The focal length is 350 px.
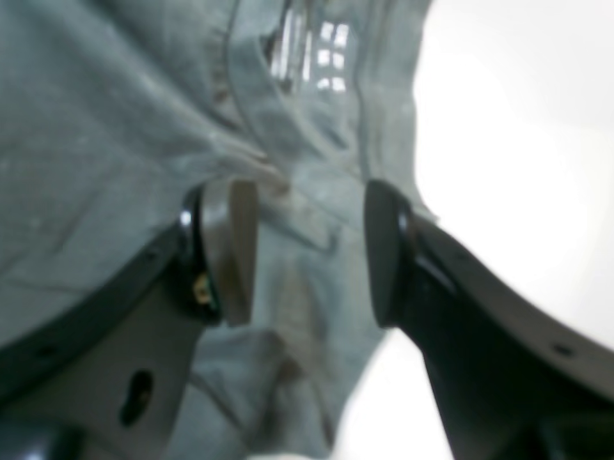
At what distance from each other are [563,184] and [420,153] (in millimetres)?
92

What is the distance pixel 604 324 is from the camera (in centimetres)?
20.5

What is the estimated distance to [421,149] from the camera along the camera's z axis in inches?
7.19

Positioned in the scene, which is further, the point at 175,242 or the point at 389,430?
the point at 389,430

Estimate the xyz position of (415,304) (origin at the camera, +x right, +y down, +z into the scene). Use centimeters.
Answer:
(2.6, 1.8, 8.5)

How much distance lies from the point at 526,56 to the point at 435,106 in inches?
2.64

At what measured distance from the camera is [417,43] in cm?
18.2

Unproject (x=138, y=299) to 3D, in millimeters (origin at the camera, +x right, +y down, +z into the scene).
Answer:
(-32, 13, 68)

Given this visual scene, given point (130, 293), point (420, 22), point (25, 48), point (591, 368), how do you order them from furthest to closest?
point (420, 22) > point (25, 48) > point (130, 293) > point (591, 368)

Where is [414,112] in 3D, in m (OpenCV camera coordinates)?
(0.056, -0.061, 0.182)

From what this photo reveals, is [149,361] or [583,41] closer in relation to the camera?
[149,361]

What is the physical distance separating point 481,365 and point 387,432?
0.141 metres

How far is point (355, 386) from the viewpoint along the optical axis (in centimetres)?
16.2

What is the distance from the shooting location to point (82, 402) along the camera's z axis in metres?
0.054

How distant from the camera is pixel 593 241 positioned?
0.204 meters

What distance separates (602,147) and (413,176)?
126 millimetres

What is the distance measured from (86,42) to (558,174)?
24.2 cm

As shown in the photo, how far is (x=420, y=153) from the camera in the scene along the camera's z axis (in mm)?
183

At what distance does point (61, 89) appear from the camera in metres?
0.134

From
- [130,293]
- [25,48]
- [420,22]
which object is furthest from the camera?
[420,22]

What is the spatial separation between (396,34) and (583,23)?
12.6cm

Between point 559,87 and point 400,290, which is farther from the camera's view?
point 559,87

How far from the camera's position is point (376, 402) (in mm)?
177
